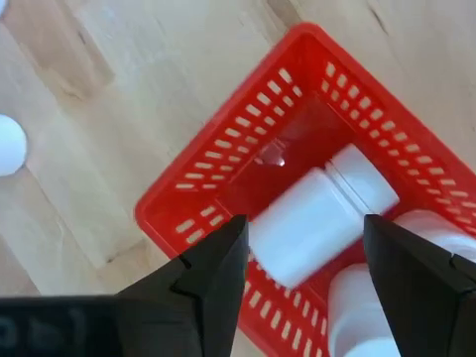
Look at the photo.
With respect to the image's vertical axis, is the bottle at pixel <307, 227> displaced down or up from the basket at pixel <309, 105>?
down
fingertips short of the bottle after moving the gripper 8.4 centimeters forward? Write 1 for yes and 0 for no.
0
Quick check: if the gripper pushes 20 centimeters straight ahead, do the fingertips stop short of the basket at pixel <309, 105>? Write 1 for yes and 0 for no.
0
